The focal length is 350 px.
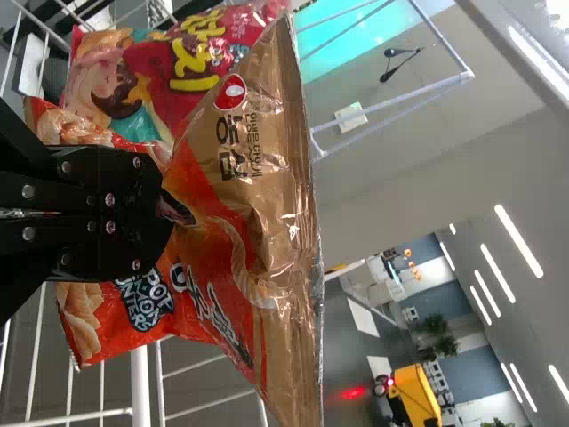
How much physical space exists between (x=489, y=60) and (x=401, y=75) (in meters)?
0.333

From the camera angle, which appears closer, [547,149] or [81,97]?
[81,97]

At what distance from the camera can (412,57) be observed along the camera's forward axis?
4.978 feet

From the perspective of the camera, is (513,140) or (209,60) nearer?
(209,60)

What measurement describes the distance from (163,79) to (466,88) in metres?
1.390

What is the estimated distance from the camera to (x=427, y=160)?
1.306m

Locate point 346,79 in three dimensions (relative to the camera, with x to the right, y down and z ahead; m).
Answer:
(0.268, -0.614, 1.624)

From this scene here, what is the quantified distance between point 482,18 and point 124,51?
27.4 centimetres

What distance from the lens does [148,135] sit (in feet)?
0.980

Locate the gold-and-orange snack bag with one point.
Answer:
(268,178)

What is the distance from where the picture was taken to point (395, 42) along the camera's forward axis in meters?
1.595

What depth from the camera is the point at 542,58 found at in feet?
0.765

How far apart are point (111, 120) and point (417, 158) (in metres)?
1.220

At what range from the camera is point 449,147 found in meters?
1.290

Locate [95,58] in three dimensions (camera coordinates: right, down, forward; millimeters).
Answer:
(-151, -120, 272)

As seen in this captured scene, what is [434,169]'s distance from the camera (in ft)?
4.388

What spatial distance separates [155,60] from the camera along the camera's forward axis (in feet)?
0.859

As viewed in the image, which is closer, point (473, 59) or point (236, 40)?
point (236, 40)
